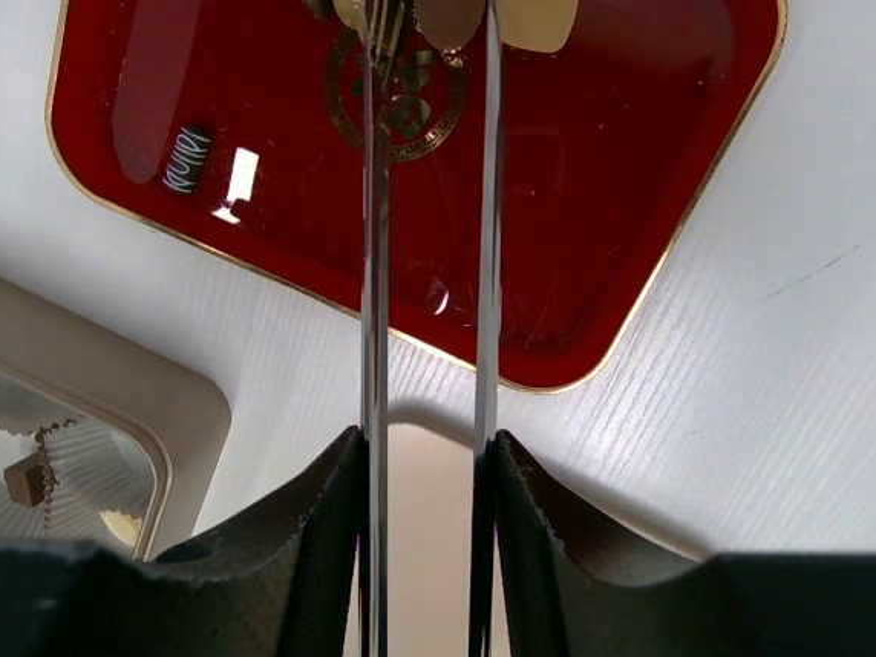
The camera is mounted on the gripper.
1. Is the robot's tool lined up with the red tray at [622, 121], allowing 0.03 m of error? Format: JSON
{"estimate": false}
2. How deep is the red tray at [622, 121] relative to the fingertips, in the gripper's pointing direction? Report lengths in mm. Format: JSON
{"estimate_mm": 132}
